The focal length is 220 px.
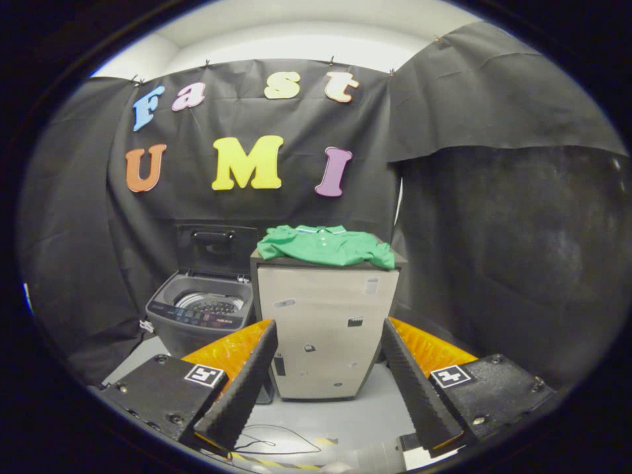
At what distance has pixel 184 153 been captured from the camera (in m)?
0.92

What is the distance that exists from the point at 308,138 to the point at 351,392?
139.8 cm

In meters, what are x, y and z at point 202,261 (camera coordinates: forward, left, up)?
(0.787, 0.463, -0.106)

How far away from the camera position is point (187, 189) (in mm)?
987

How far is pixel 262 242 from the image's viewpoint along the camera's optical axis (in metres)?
0.52

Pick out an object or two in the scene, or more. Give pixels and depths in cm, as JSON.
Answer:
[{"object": "pale cabinet", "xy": [326, 329], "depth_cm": 54.5}]

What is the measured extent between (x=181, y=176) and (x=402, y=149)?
1.12 m

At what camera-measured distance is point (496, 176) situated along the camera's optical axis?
17.82 inches

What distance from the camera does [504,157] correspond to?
40.0 cm

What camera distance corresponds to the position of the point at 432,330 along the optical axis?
0.78 metres

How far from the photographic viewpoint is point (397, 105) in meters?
0.84

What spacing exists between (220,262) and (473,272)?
93.3 centimetres

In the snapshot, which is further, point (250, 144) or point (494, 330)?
point (250, 144)

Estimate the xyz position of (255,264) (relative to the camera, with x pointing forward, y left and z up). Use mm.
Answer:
(468, 137, -69)

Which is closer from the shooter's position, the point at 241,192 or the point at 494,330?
the point at 494,330

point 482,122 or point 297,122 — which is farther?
point 297,122

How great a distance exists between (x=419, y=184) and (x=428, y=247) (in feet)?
1.09

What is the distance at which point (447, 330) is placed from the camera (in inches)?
26.82
